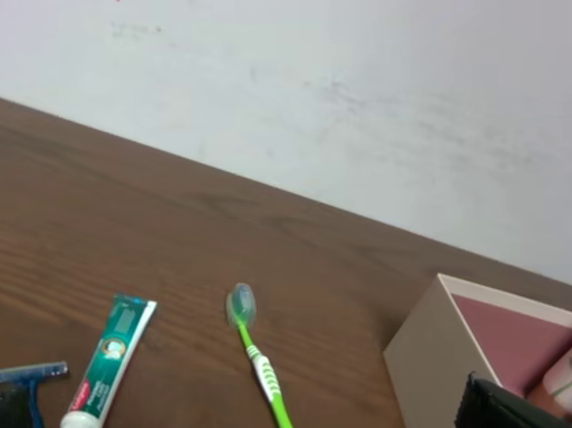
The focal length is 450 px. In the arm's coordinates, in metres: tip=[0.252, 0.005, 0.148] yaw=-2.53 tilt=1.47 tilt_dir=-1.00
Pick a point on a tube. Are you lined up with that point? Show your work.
Tube: at (84, 420)
Spot straight below the gripper: below the picture
Gap right in the picture ≈ -0.036 m
Gap up in the picture ≈ 0.088 m
Picture right, in the arm's axes = (cos(yaw), sin(yaw)) = (cos(-2.53), sin(-2.53)) = (-0.819, -0.574)
Picture up, in the arm's axes = (-sin(yaw), cos(yaw)) = (0.574, -0.819)
Move = gap right × picture right + gap up × picture up = -0.036 × (-0.819, -0.574) + 0.088 × (0.574, -0.819) = (0.080, -0.051) m
Target = tip + move = (0.252, 0.005) + (0.080, -0.051) = (0.332, -0.046) m
Distance to move = √(0.080² + (-0.051)²) = 0.095 m
Lined up (within 0.02 m)? 0.095 ≥ 0.02, so no
